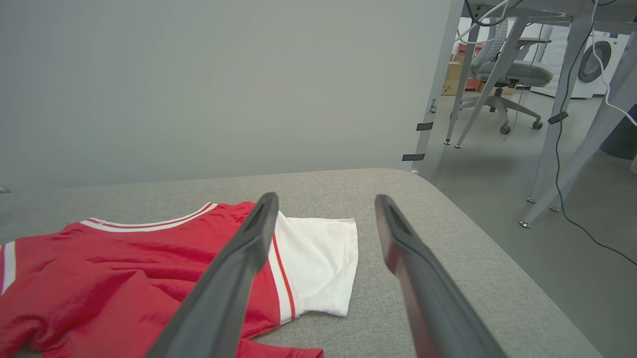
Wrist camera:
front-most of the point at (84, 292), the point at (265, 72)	point at (84, 292)
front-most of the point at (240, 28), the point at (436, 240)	point at (436, 240)
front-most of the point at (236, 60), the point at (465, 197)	point at (236, 60)
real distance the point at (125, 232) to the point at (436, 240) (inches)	15.5
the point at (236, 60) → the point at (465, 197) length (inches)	44.1
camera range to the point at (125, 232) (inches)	11.6
